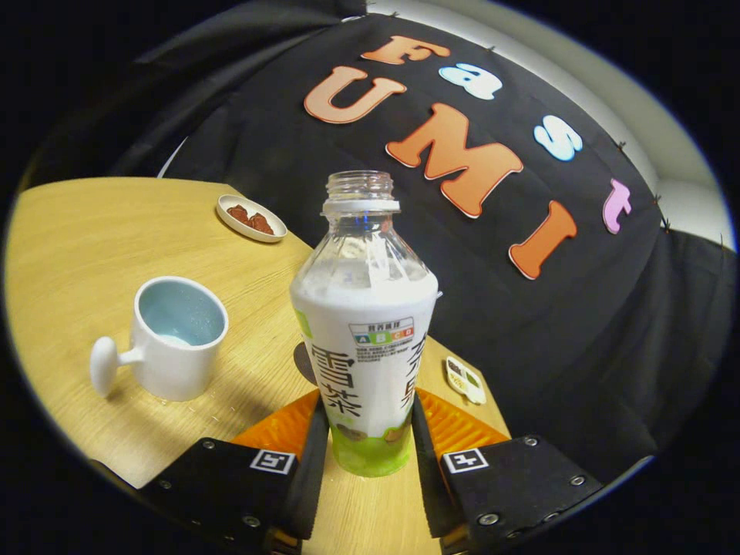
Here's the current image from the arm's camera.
(1) Compute the depth of the uncapped bottle near (364, 332) in camera coordinates. Use a full sentence.
Solution: In camera coordinates, the uncapped bottle near (364, 332) has a depth of 3 inches.
(2) Camera-to-pixel (518, 379) range? Use a full sentence.
Solution: Measured from the camera, pixel (518, 379) is 30 inches away.
(3) How far back is pixel (534, 244) relative to the cup near (175, 335), as seen by the camera? Use a full sentence.
Solution: How much farther pixel (534, 244) is than the cup near (175, 335) from the camera: 19 inches.
(4) depth from camera for pixel (325, 140)
Use a full sentence.
Solution: The camera sees pixel (325, 140) at a depth of 27 inches.
(5) Please report the distance between the lens and pixel (375, 378). Use a full sentence.
Solution: From the viewpoint of this photo, pixel (375, 378) is 4 inches away.
(6) Tell me the distance from the camera to pixel (307, 315). Use a full sentence.
Solution: In camera coordinates, pixel (307, 315) has a depth of 3 inches.
(7) What's the depth to pixel (173, 233)? Use a full sentence.
Solution: Measured from the camera, pixel (173, 233) is 14 inches away.
(8) Less than 1 inch between the lens and pixel (300, 311)? (Y/N)
Solution: N.
